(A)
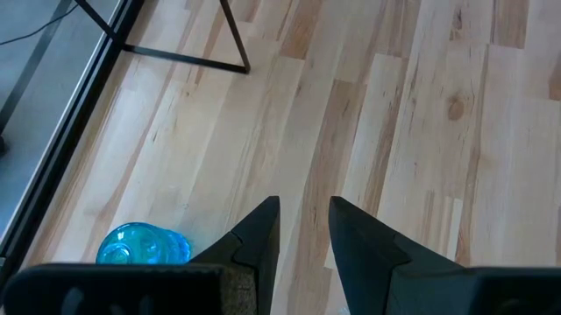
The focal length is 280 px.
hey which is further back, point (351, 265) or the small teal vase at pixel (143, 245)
The small teal vase at pixel (143, 245)
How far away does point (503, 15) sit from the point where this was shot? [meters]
0.368 m
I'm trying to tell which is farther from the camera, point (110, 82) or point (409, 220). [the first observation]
Point (110, 82)
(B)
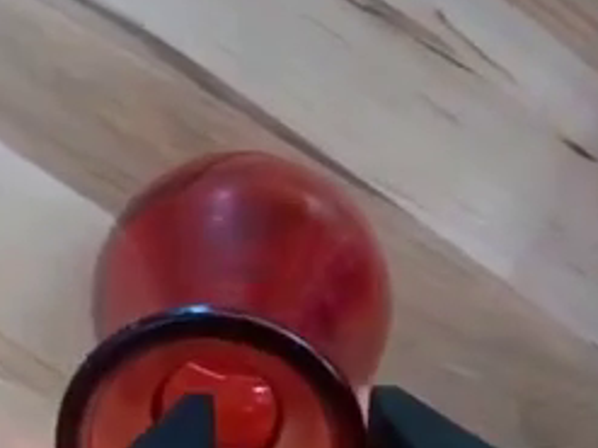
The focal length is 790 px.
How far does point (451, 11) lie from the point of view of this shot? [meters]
0.201 m
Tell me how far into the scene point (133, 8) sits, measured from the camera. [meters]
0.194 m
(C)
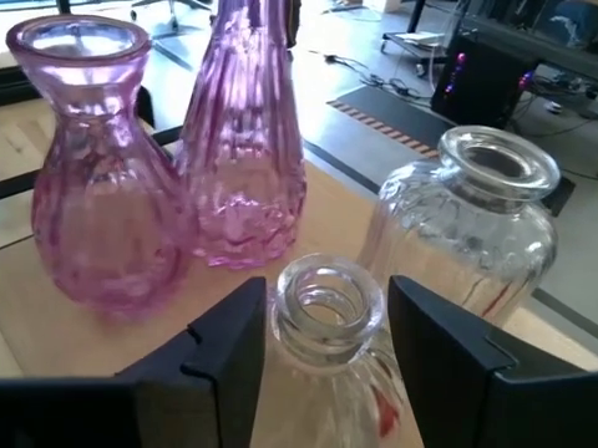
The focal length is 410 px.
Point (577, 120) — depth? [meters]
2.938 m
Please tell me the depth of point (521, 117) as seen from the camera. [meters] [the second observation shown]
0.207 m
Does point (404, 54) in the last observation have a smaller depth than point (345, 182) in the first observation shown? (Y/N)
N
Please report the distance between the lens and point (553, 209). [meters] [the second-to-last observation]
0.212 m
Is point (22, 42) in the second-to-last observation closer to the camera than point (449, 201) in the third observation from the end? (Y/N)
Y
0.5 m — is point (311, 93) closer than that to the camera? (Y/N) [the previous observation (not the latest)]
Y
